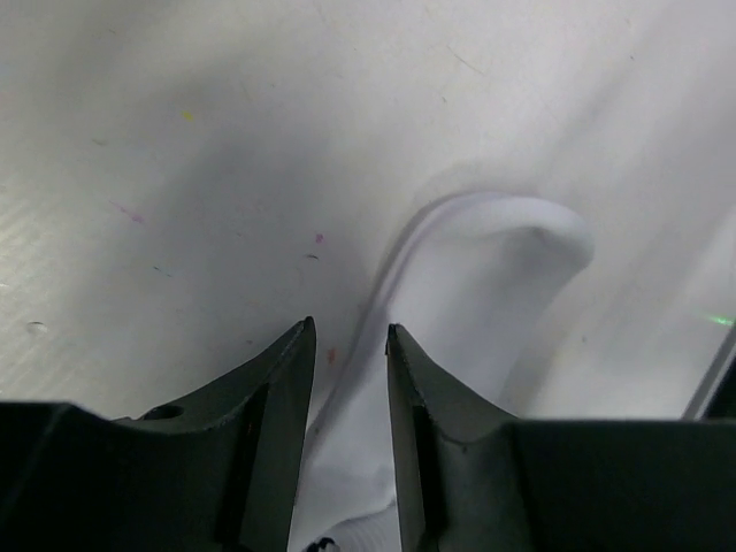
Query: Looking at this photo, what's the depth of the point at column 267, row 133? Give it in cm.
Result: The point at column 267, row 133 sits about 13.5 cm away.
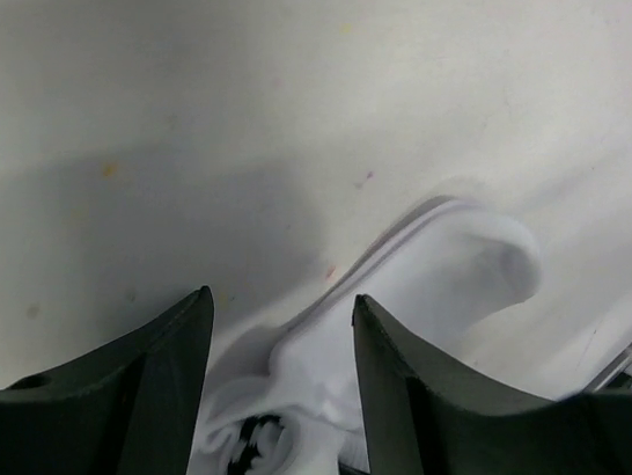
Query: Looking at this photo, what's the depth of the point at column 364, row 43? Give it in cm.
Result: The point at column 364, row 43 sits about 15.8 cm away.
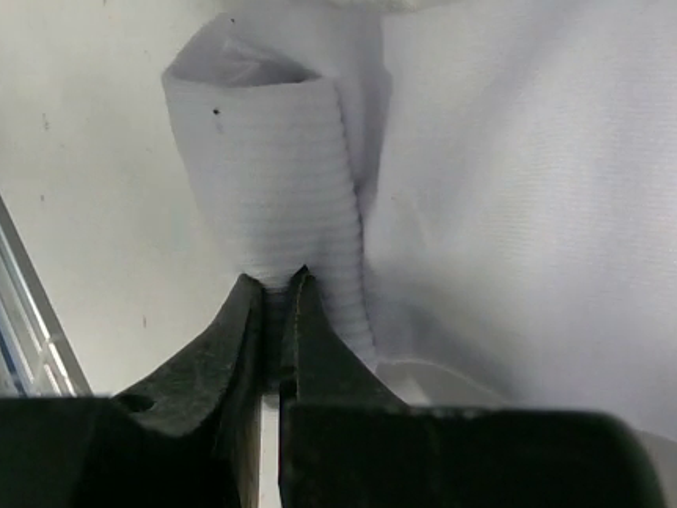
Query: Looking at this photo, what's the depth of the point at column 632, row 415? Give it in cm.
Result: The point at column 632, row 415 sits about 11.8 cm away.
